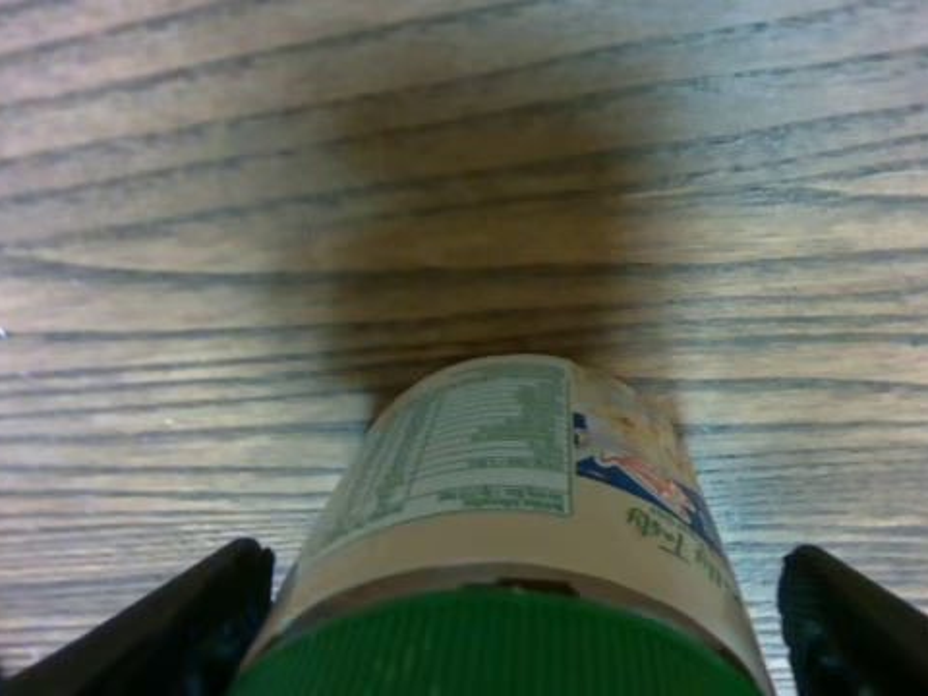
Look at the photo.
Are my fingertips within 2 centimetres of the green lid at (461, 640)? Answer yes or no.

No

